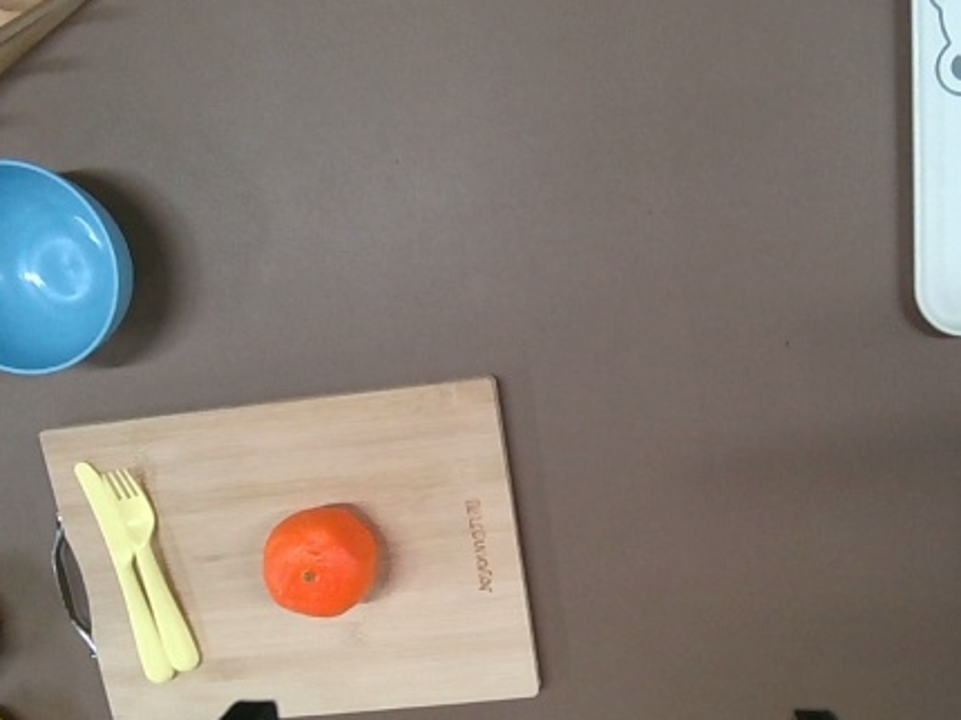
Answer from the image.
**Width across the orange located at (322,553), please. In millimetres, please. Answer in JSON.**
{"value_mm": 72}

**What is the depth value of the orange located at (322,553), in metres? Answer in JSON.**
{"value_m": 0.563}

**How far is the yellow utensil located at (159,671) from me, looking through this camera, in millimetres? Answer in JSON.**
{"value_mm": 638}

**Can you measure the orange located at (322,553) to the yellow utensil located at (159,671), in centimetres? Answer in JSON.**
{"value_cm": 19.1}

